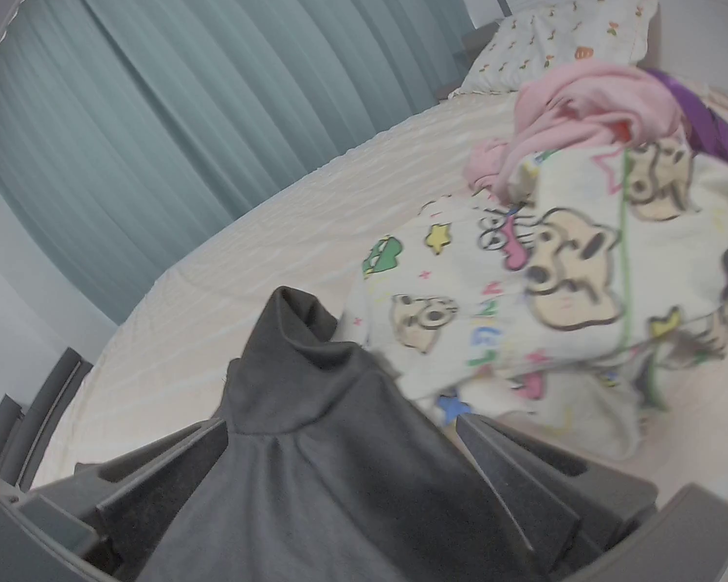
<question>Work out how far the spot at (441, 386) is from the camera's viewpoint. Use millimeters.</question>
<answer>111 mm</answer>
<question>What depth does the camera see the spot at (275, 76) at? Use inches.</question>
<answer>36.5 in</answer>
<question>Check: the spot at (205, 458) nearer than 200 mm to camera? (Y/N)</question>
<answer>Y</answer>
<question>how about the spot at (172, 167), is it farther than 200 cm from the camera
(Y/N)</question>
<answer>N</answer>
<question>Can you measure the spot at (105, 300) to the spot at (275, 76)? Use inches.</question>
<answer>87.1 in</answer>
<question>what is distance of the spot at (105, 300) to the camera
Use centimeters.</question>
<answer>151.2 cm</answer>
